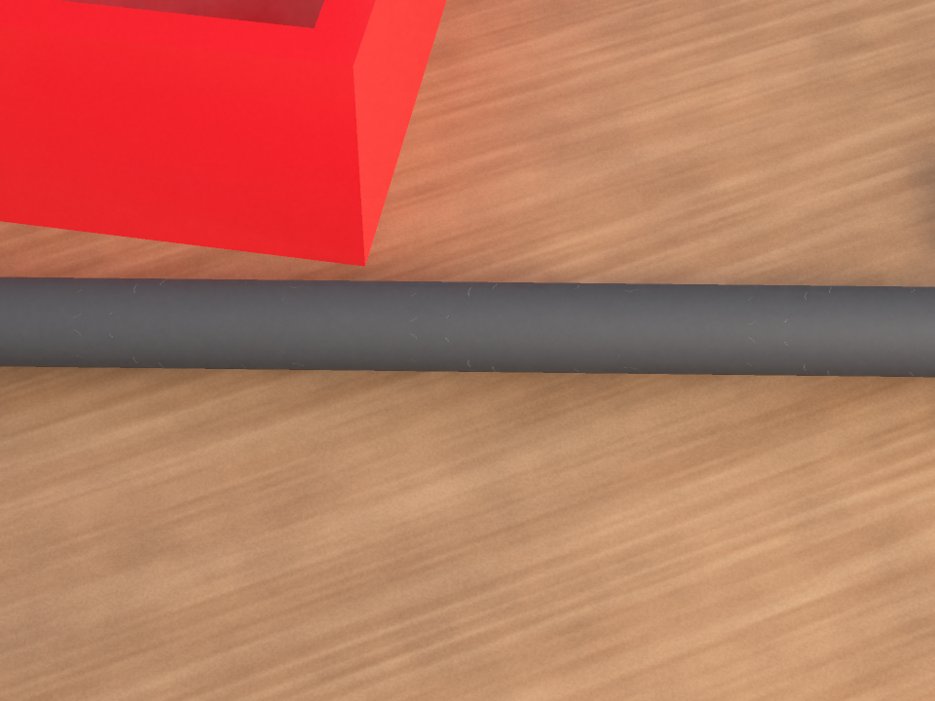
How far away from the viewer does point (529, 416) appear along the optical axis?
61.0 cm

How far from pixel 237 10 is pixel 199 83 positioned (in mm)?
124

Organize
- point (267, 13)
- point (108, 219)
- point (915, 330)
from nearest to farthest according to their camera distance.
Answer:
1. point (915, 330)
2. point (108, 219)
3. point (267, 13)

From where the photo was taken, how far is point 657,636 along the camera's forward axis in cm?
56.0

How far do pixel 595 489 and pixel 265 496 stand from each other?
87mm

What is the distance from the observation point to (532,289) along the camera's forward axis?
608mm

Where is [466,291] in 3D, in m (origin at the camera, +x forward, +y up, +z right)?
(0.608, 0.016, 0.000)

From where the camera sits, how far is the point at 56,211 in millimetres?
658

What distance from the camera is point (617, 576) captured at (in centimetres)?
57.3

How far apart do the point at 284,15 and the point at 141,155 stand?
11.1cm

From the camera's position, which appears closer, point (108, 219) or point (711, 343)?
point (711, 343)

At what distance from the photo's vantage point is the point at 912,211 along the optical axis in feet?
2.18

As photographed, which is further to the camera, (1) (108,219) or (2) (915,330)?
(1) (108,219)

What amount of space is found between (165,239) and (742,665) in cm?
21.9

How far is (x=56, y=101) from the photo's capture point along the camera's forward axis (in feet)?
2.05

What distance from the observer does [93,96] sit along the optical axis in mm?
622

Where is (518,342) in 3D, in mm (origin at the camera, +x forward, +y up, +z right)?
(603, 2, 14)

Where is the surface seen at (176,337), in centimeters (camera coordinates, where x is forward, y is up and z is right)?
(60.6, 0.4, -7.9)

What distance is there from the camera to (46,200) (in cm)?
65.5

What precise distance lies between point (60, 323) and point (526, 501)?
135 millimetres

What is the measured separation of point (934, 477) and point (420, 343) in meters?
0.14

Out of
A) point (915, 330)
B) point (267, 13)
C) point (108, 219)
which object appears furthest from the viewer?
point (267, 13)
